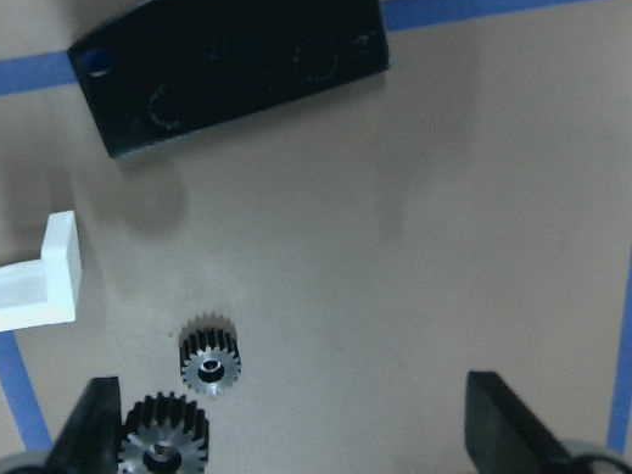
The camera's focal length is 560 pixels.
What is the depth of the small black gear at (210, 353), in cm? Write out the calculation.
Real span ≈ 2.5 cm
Opposite edges: (210, 328), (210, 394)
Apparent span = 394 − 328 = 66 px
Distance from the camera = focal length × real span / apparent span = 560 × 2.5 / 66 = 21.2 cm
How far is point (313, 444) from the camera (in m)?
0.234
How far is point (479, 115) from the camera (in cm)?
19.1
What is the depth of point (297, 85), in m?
0.169
